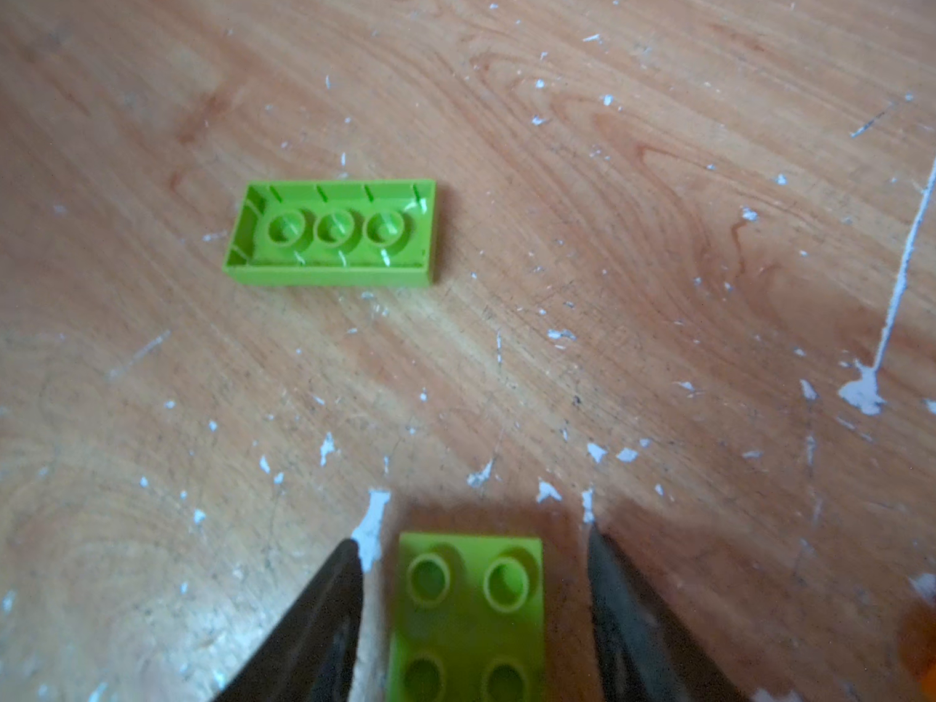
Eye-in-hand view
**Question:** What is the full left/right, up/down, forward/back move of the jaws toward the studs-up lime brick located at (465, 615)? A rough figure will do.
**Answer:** left 0 cm, down 0 cm, back 1 cm

